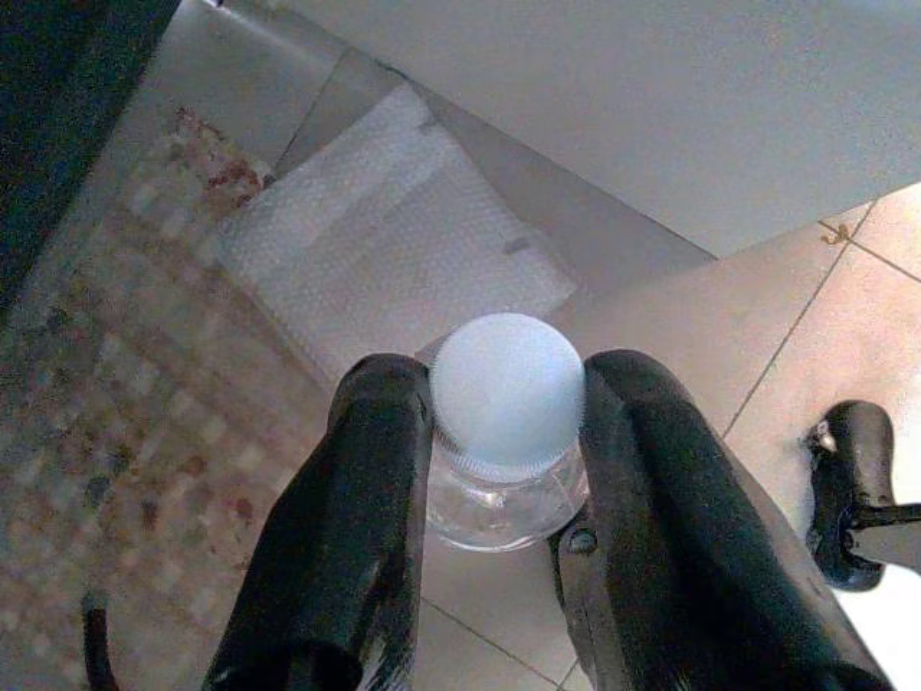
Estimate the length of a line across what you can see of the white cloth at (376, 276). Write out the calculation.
Physical size: about 28.0 cm
Edge pixels: (293, 346), (488, 184)
Apparent size = sqrt((488 - 293)^2 + (346 - 184)^2) = 254 px
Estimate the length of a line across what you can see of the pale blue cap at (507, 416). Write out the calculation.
Physical size: about 2.8 cm
Edge pixels: (507, 314), (507, 481)
Apparent size = 481 - 314 = 167 px
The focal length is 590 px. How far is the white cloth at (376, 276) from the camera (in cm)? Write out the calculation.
Depth = focal length * physical size / apparent size = 590 * 28.0 / 254 = 65.0 cm
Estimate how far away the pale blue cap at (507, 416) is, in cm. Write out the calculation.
Depth = focal length * physical size / apparent size = 590 * 2.8 / 167 = 9.9 cm
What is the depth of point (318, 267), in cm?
65.6
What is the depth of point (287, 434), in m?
0.666
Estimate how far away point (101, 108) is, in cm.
65.3
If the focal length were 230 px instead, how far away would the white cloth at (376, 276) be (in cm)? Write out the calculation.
Depth = focal length * physical size / apparent size = 230 * 28.0 / 254 = 25.4 cm
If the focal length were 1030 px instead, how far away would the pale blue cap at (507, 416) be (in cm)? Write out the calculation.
Depth = focal length * physical size / apparent size = 1030 * 2.8 / 167 = 17.3 cm
